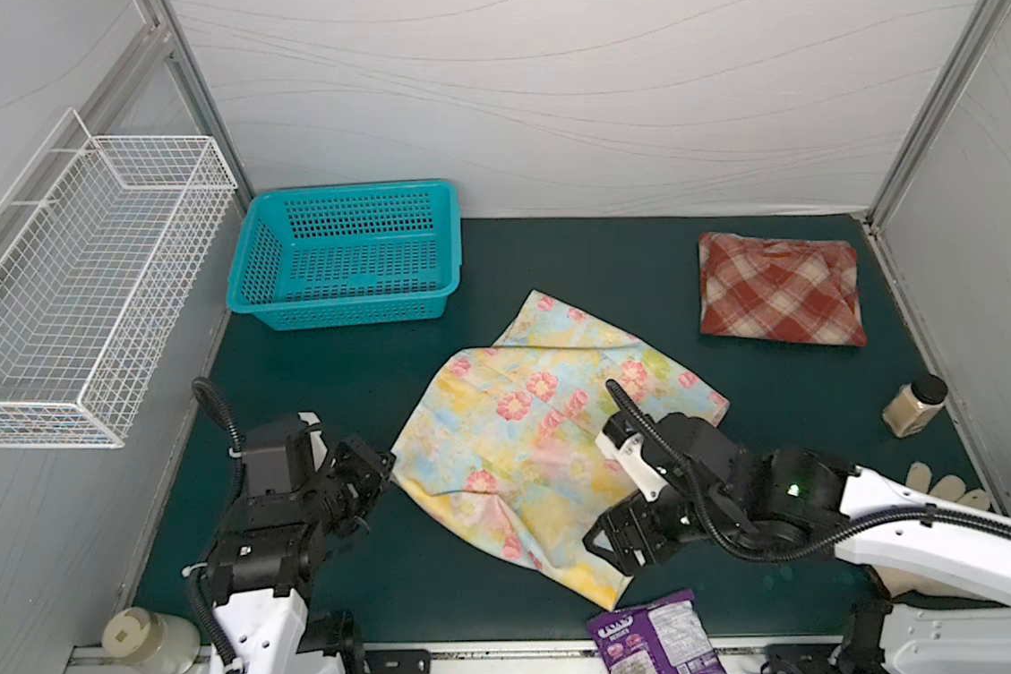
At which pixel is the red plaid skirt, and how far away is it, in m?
(783, 288), 1.103 m
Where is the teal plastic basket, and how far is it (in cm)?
(382, 253), 118.8 cm
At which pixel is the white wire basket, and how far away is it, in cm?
(60, 317), 70.1 cm
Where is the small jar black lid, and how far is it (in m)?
(918, 403), 0.903 m
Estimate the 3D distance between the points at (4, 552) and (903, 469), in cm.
109.7
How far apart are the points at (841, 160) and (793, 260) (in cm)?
21.4
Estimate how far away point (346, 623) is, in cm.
67.7
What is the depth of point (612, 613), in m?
0.775
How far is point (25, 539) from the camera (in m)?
0.706
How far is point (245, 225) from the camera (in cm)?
109.0
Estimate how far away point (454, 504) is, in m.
0.827
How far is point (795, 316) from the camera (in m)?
1.067
